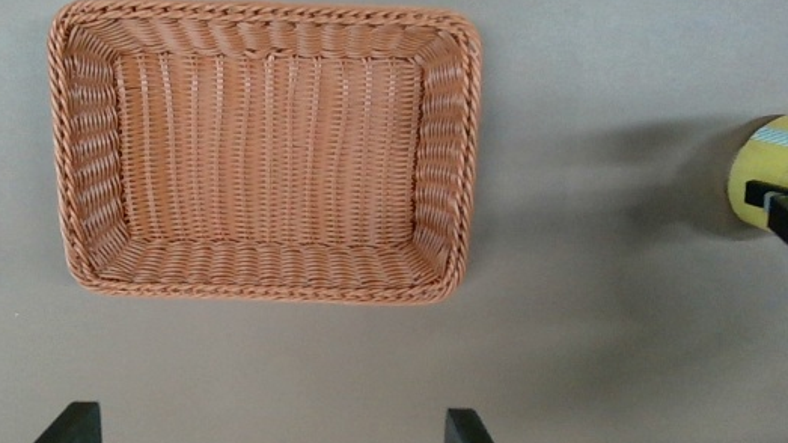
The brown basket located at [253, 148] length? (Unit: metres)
0.342 metres or so.
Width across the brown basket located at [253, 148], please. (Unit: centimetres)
That'd be about 24.2 centimetres.
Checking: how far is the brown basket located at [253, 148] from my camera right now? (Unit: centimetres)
Roughly 53.4 centimetres.
